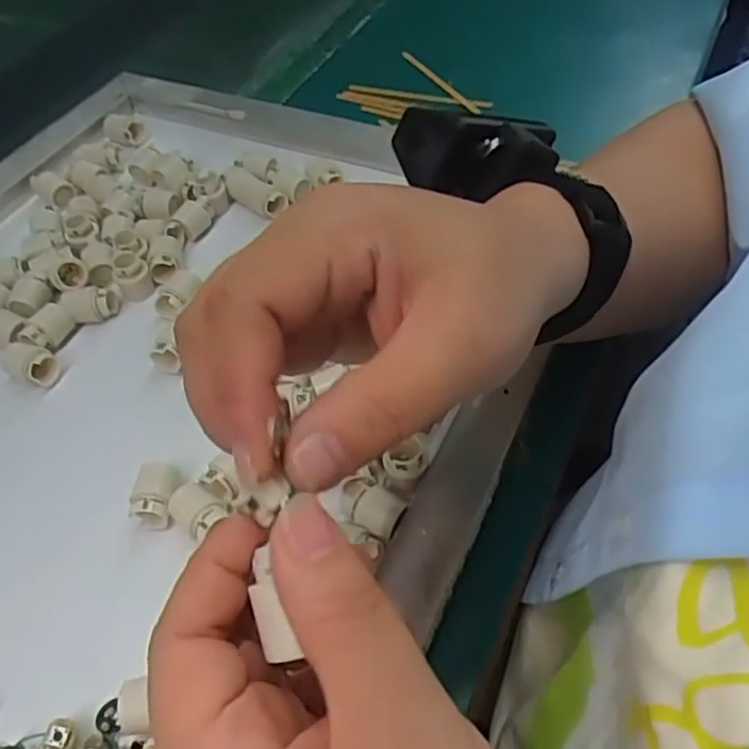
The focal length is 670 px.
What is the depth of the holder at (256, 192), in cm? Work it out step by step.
Endpoints: (223, 173), (284, 209)
Physical size ≈ 4.9 cm
Size in pixels = √((284 − 223)² + (209 − 173)²) = 71 px
Depth = focal length × physical size / size in pixels = 670 × 4.9 / 71 = 46.2 cm
